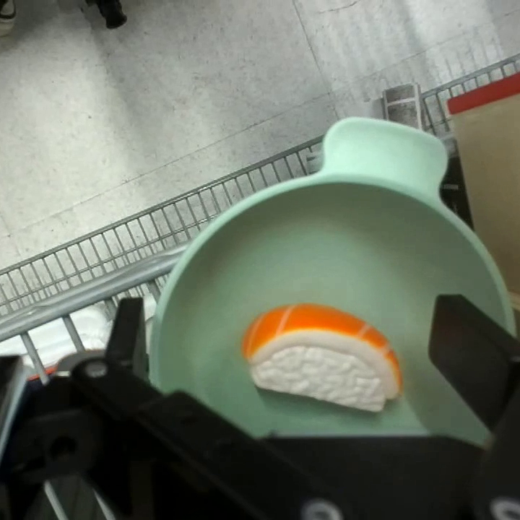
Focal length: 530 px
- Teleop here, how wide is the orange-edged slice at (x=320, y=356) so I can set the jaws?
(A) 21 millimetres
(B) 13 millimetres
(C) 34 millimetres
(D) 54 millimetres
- (C) 34 millimetres
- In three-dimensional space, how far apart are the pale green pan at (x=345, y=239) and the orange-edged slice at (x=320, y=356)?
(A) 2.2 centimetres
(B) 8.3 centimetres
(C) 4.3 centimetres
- (C) 4.3 centimetres
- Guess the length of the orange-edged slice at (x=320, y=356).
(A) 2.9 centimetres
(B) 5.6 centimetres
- (B) 5.6 centimetres
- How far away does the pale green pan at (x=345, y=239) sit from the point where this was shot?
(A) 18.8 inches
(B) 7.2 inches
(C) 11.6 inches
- (B) 7.2 inches
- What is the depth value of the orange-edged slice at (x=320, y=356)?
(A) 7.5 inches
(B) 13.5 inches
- (A) 7.5 inches
